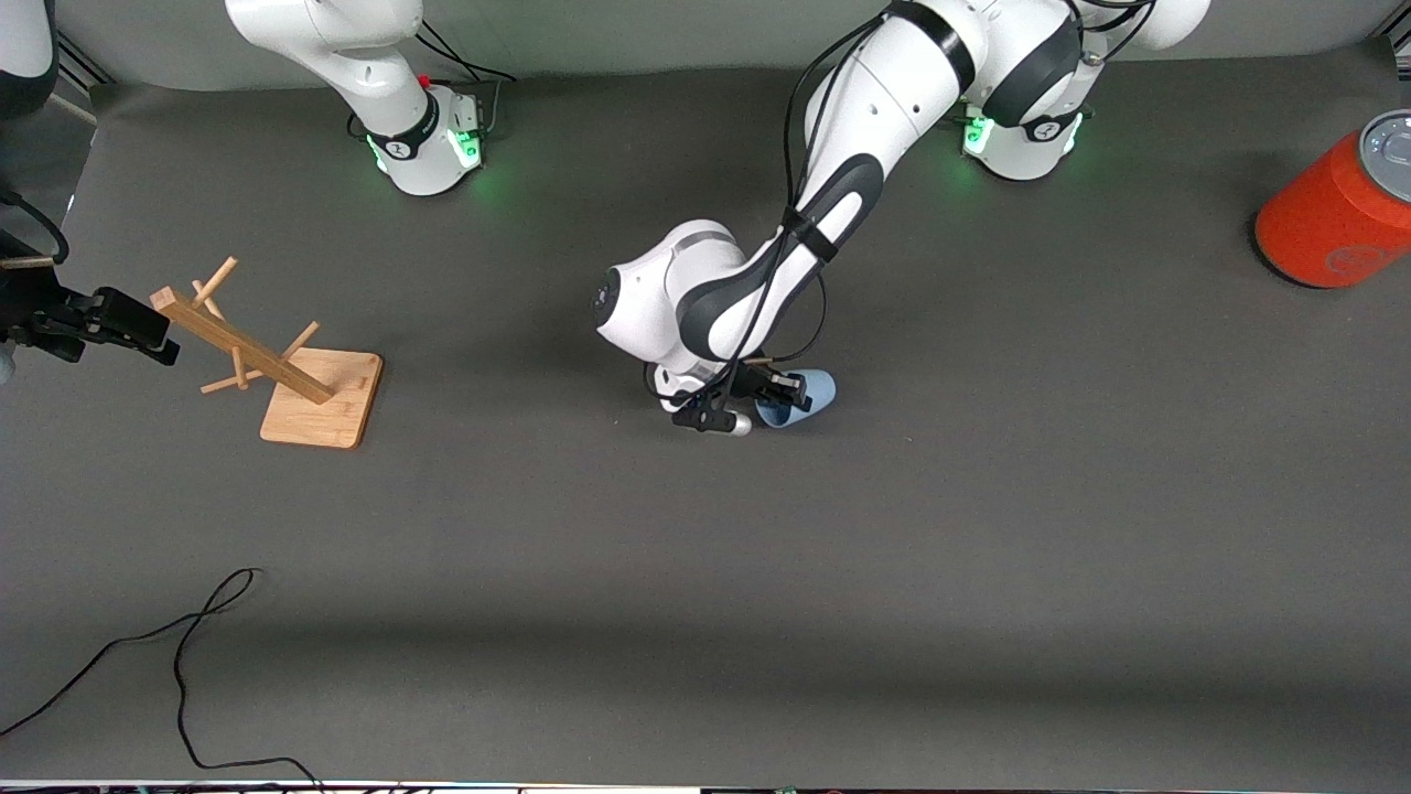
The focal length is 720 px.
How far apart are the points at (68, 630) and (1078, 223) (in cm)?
166.3
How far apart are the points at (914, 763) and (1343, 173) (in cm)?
100.8
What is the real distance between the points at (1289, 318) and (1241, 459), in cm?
26.1
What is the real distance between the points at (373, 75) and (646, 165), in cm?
44.0
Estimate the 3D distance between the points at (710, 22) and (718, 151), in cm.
22.3
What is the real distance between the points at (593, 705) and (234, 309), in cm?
88.3
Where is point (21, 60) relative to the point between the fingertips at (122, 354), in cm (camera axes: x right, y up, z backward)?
12.2, 16.4, 22.6
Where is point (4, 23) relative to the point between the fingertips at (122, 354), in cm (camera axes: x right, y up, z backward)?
12.2, 18.1, 23.6
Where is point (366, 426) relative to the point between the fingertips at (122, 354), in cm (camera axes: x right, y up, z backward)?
0.7, -8.4, -45.9
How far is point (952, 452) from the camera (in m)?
1.066
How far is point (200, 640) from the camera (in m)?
1.016
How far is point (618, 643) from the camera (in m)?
0.997
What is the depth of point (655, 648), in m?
0.990
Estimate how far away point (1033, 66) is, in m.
0.704
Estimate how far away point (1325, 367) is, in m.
1.083
